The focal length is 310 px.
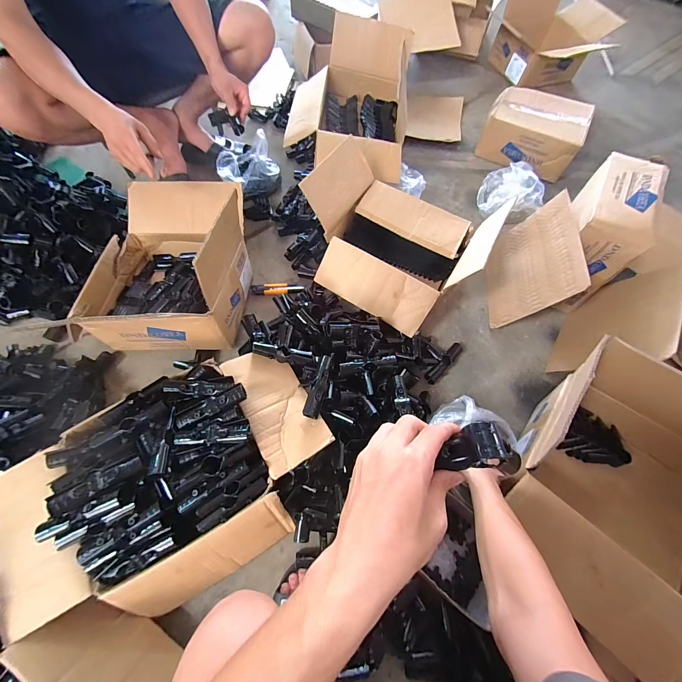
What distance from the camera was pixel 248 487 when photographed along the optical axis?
1.807ft

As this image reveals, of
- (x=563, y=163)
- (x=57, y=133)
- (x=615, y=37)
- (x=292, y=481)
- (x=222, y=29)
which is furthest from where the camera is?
(x=615, y=37)

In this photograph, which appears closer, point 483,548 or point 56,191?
point 483,548

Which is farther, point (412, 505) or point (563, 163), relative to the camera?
point (563, 163)

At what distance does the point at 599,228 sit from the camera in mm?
704

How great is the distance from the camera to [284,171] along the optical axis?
1.130m

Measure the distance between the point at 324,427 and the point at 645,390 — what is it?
0.630m

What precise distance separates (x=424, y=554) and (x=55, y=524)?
1.929 feet

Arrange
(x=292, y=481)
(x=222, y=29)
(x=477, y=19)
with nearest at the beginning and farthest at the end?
(x=292, y=481), (x=222, y=29), (x=477, y=19)

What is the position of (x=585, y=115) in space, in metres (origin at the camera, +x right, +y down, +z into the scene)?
(0.930, -0.858, 1.162)

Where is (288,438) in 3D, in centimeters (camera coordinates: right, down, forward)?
(-10.5, 19.4, 60.4)

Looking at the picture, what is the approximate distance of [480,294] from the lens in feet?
3.089

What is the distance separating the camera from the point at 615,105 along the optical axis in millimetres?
1429

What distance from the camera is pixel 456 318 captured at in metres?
0.900

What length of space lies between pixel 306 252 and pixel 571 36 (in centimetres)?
184.2

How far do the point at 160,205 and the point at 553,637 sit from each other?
1.089 meters

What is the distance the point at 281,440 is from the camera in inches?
23.61

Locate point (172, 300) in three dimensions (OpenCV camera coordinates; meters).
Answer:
(-0.422, -0.103, 0.766)

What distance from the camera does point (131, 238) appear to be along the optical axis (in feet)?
2.686

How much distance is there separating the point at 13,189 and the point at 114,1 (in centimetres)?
58.3

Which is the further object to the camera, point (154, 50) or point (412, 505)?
point (154, 50)

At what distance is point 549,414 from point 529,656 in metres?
0.442

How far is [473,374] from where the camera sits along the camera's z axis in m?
0.824
